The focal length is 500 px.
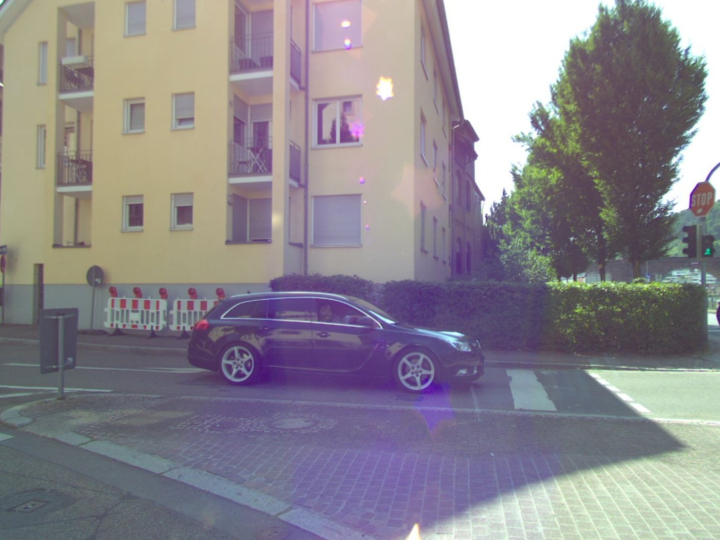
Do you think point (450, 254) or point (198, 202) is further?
point (450, 254)

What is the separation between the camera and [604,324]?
11.3 metres

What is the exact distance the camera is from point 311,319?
7790mm

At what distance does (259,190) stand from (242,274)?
8.84 feet

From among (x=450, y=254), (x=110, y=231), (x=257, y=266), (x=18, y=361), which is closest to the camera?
(x=18, y=361)

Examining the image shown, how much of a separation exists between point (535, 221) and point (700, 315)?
17.6 m

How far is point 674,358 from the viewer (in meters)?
10.9

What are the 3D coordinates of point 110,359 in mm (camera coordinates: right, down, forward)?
(-5326, 1858, 10851)

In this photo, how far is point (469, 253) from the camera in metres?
30.5

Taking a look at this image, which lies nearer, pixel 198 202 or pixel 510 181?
pixel 198 202

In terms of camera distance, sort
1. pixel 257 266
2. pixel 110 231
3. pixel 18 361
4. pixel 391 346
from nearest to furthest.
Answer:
pixel 391 346
pixel 18 361
pixel 257 266
pixel 110 231

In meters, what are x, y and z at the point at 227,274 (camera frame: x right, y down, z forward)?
(-3.58, 0.13, 13.69)

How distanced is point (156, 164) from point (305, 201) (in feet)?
14.2

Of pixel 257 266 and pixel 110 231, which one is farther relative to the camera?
pixel 110 231

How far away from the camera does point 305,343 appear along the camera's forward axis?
295 inches

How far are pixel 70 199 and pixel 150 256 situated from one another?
4.73 metres

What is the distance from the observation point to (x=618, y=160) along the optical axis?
51.1 feet

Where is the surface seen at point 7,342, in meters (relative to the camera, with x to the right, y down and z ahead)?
(-9.14, 1.81, 13.22)

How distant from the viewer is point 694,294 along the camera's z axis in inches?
440

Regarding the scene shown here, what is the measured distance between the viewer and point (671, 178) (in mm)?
14963

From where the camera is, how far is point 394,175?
13.9 metres

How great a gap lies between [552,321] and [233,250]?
27.3ft

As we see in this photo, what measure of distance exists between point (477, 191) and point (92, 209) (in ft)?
76.0
